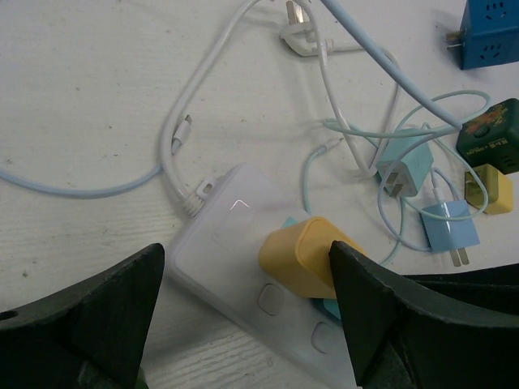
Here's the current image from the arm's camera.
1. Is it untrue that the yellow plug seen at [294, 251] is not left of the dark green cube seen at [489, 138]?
yes
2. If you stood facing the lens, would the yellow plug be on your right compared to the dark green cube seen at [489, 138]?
yes
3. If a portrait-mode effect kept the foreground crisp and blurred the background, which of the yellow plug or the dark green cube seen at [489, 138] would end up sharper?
the yellow plug
